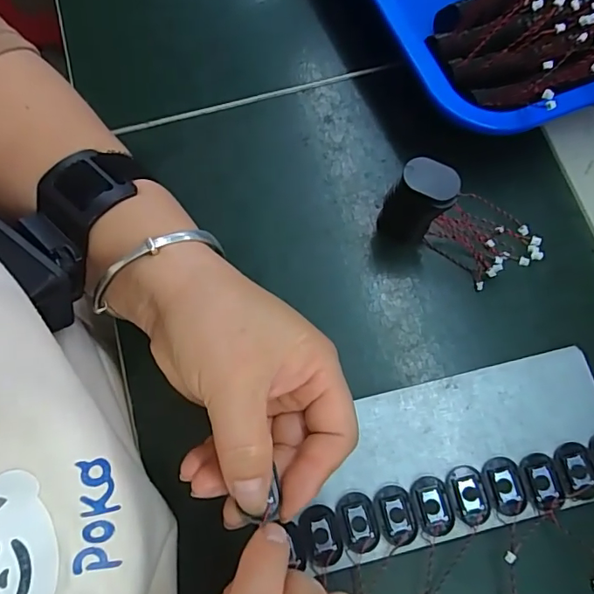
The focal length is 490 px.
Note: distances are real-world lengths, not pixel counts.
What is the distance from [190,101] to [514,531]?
12.69 inches

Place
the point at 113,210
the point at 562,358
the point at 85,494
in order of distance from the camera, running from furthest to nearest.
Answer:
the point at 562,358, the point at 113,210, the point at 85,494

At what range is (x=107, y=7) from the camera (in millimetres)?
364

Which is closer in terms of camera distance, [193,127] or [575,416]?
[575,416]

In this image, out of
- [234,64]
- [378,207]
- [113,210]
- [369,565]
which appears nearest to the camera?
[113,210]

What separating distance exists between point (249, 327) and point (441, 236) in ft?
0.500

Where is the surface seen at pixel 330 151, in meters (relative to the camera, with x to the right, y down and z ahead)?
(0.022, -0.095, 0.320)

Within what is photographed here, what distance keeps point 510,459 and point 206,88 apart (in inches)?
11.72

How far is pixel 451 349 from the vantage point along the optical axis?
0.284 meters

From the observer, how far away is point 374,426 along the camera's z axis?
26.7cm

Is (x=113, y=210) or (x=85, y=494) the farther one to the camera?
(x=113, y=210)

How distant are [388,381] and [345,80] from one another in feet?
0.677

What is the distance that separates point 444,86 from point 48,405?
248 millimetres

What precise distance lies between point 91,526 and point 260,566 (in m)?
0.069

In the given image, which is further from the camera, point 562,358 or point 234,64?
point 234,64

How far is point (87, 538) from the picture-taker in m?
0.190

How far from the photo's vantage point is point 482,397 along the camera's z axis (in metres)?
0.270

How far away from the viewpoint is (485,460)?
260 millimetres

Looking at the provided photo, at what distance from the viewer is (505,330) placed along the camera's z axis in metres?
0.284

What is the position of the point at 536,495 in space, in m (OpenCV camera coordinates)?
(0.125, 0.103, 0.254)

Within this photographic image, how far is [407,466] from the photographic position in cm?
26.0

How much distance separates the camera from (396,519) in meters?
0.250

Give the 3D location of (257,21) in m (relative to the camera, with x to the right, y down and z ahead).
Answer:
(-0.028, -0.197, 0.348)
